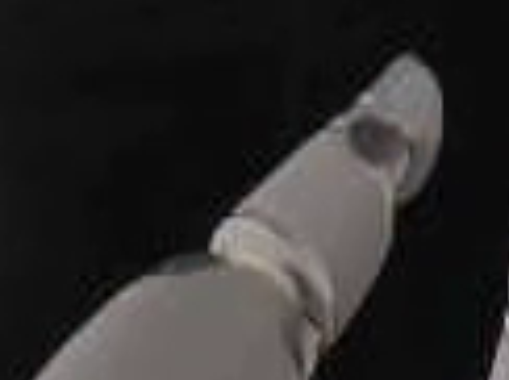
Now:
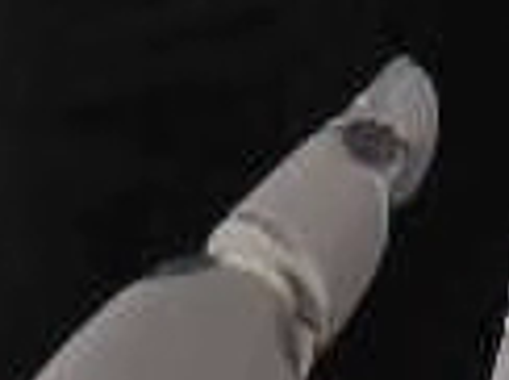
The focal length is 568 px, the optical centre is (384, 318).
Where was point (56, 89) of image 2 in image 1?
[59, 57]
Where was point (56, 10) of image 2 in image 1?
out of view
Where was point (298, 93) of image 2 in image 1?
[298, 63]
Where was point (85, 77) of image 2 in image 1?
[88, 45]
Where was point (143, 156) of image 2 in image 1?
[146, 123]
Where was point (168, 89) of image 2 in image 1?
[171, 57]
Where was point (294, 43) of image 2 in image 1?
[295, 14]
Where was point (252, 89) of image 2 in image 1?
[253, 58]
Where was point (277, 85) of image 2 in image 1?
[278, 54]
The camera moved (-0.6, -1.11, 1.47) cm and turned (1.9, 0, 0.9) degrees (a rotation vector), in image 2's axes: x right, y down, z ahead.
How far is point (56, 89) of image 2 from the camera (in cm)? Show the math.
Match in image 1: (59, 57)
Lens distortion: too large to triangulate
Depth ≈ 88.8 cm
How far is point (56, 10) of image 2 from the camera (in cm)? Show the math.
Match in image 1: out of view, so can't triangulate
Depth ≈ 96.3 cm
